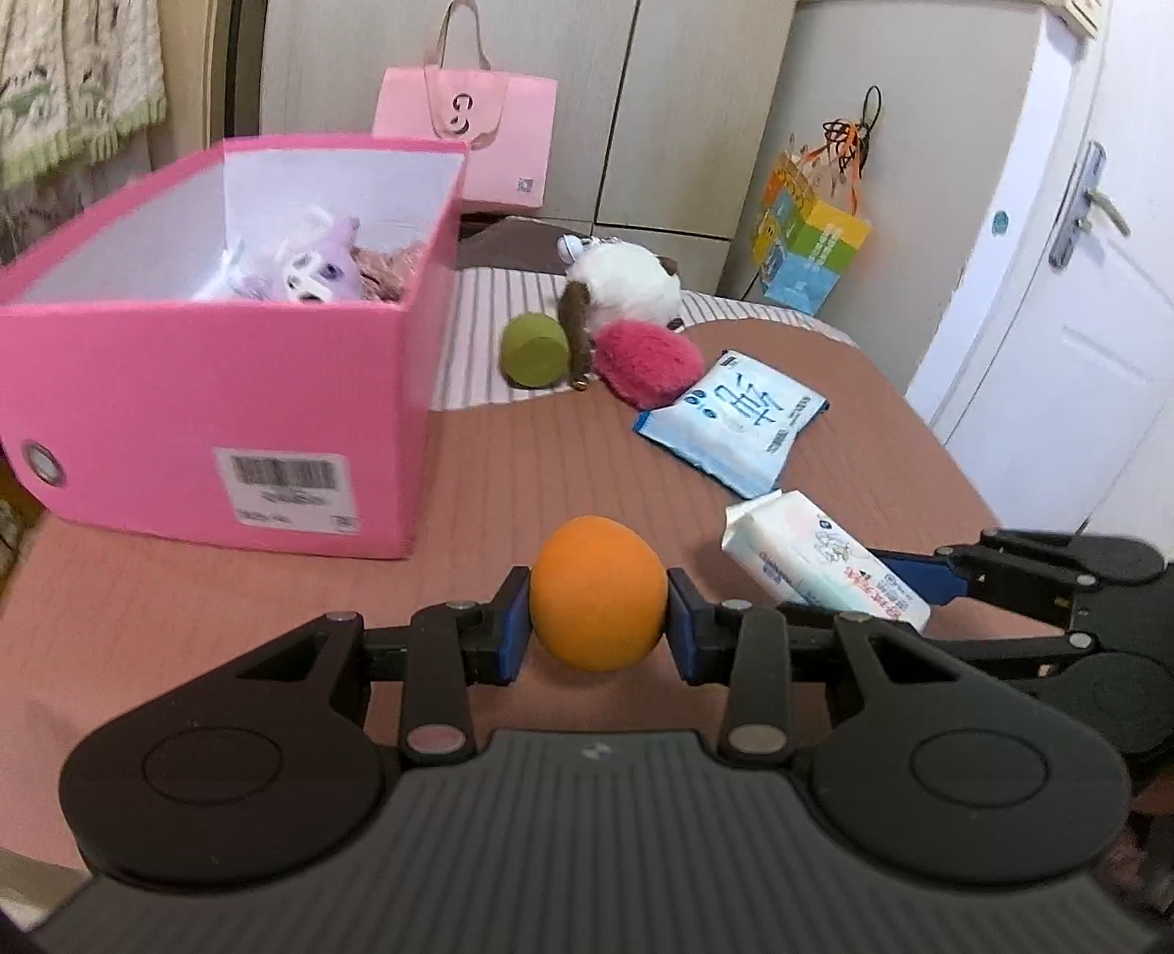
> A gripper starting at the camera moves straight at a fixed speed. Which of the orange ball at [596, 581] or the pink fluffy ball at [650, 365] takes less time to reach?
the orange ball
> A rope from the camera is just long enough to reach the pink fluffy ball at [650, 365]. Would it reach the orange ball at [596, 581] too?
yes
